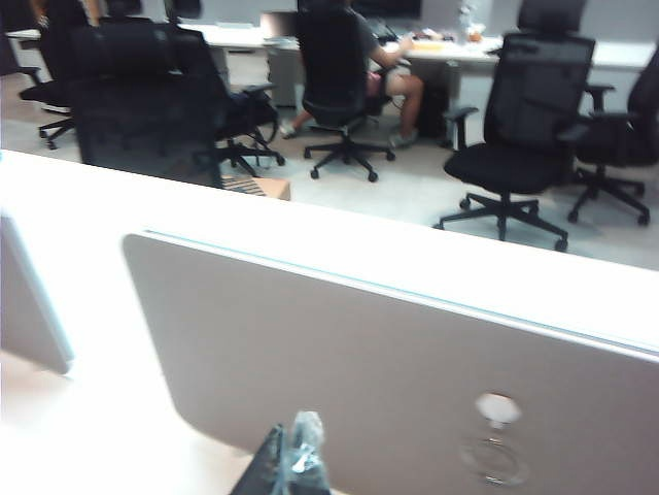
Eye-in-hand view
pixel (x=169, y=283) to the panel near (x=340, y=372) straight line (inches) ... 8
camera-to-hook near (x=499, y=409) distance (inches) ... 16
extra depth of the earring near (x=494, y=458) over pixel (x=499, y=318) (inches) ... 3
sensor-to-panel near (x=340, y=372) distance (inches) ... 19
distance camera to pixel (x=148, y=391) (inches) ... 30
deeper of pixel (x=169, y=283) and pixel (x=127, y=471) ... pixel (x=127, y=471)
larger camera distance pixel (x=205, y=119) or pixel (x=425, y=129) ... pixel (x=425, y=129)
